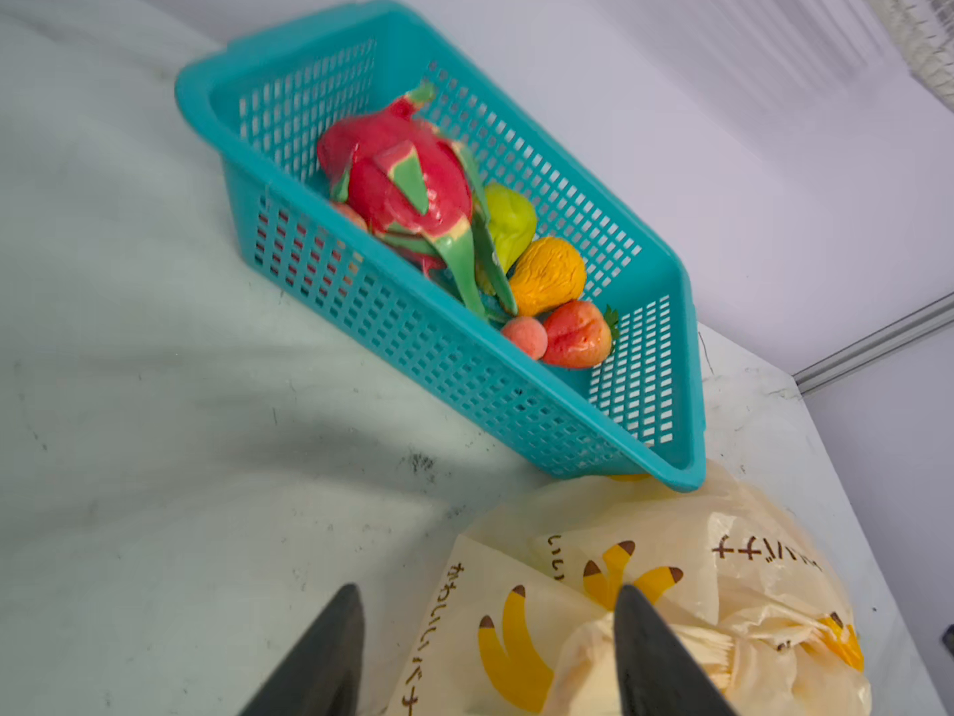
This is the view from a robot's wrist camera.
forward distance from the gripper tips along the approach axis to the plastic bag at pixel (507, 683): 4.2 cm.
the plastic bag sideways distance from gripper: Right: 0.7 cm.
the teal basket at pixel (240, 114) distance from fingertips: 26.2 cm.
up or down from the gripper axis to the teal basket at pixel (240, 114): Up.
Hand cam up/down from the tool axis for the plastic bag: Down.
